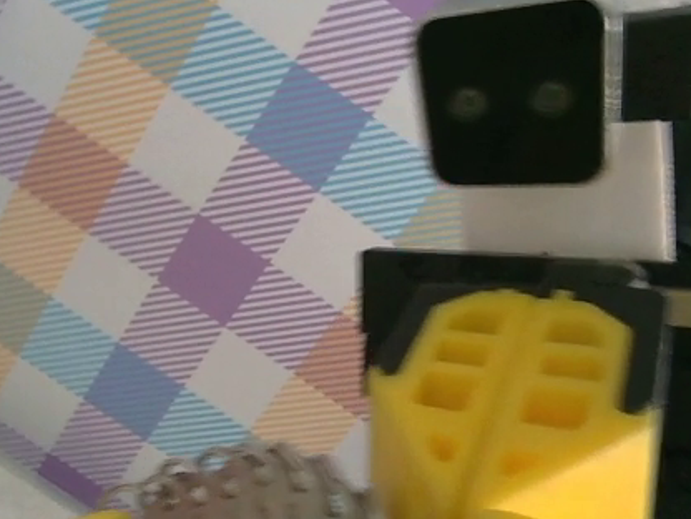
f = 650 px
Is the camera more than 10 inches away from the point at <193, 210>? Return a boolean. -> True
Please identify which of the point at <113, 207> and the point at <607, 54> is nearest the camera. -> point at <607, 54>
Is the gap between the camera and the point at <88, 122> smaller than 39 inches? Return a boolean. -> True
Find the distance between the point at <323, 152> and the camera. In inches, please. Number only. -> 25.1
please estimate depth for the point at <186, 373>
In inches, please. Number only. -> 27.7
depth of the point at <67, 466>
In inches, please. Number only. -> 29.2
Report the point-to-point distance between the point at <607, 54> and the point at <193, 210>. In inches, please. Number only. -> 22.0
